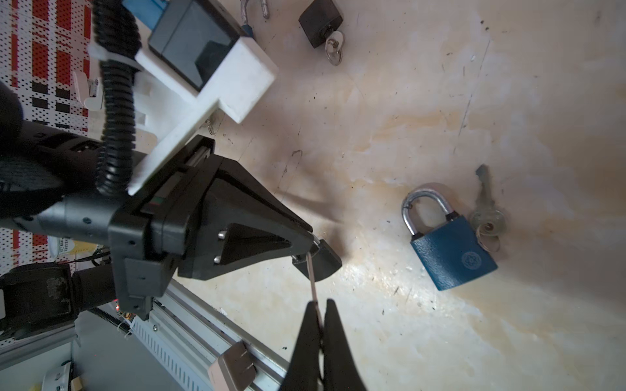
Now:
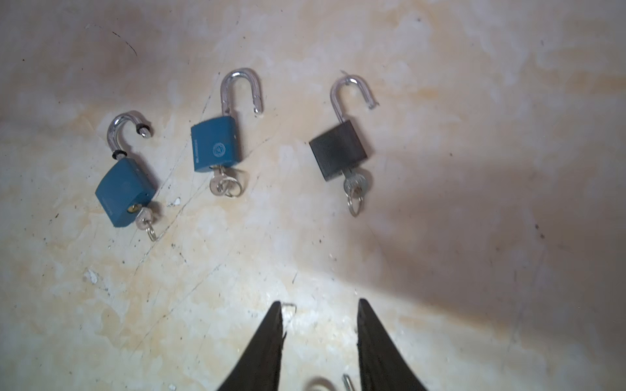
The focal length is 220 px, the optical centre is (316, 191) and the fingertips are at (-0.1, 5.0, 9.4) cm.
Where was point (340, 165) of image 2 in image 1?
[319, 26]
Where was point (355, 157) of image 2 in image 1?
[330, 16]
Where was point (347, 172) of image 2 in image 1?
[328, 34]
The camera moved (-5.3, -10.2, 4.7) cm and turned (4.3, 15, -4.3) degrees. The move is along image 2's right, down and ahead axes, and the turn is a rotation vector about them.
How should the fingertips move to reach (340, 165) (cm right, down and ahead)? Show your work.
Match in image 1: (319, 26)
Lens distortion: small, but non-square pixels can throw off triangulation
Depth by eye ≈ 14.3 cm
Right of the camera = (x − centre x) × depth ÷ focal length = (340 − 316) × 14.3 ÷ 220 = 1.6 cm
Down from the camera = (y − centre y) × depth ÷ focal length = (165 − 191) × 14.3 ÷ 220 = -1.7 cm
Offset = (right, down, depth) − fingertips = (1.6, -1.7, 14.3) − (-0.1, 5.0, 9.4) = (1.7, -6.7, 4.9) cm
If I closed now, would that point be between the fingertips? no
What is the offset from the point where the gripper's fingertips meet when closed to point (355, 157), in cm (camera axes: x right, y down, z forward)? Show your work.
Match in image 1: (330, 16)
Lens distortion: small, but non-square pixels can throw off triangulation
Depth by eye ≈ 14.2 cm
Right of the camera ≈ 2.5 cm
Down from the camera ≈ -2.0 cm
Offset = (right, down, depth) − fingertips = (2.5, -2.0, 14.2) − (-0.1, 5.0, 9.4) = (2.6, -7.0, 4.8) cm
If I closed now, would that point be between the fingertips? no
